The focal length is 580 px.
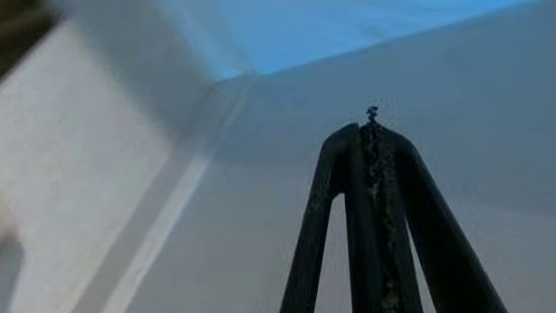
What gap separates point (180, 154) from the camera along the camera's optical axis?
23.10 inches

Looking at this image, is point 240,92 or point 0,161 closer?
point 0,161

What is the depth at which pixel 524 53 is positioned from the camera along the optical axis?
1.472 feet

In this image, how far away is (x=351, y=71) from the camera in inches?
22.41

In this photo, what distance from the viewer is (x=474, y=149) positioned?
40.4 cm

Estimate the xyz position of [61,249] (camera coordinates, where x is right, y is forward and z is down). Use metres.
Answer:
(-0.175, 0.483, 0.075)

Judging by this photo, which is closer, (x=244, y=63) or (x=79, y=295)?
(x=79, y=295)

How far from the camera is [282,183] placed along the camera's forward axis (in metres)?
0.494

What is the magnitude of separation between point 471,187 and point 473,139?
0.154ft

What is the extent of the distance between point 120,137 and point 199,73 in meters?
0.131

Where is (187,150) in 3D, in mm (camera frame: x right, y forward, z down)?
(-88, 588, -6)

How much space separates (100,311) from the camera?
471 mm

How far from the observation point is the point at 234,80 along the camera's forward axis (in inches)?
25.92

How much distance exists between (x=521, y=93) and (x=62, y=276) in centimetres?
38.5

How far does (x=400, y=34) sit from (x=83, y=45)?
29.3 centimetres

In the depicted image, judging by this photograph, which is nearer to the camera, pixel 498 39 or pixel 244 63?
pixel 498 39

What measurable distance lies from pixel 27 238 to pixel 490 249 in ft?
1.115

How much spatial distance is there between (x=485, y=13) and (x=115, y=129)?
13.76 inches

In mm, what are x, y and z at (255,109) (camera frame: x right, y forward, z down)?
(-22, 608, -48)

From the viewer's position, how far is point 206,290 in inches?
17.57

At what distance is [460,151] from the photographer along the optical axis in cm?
40.9
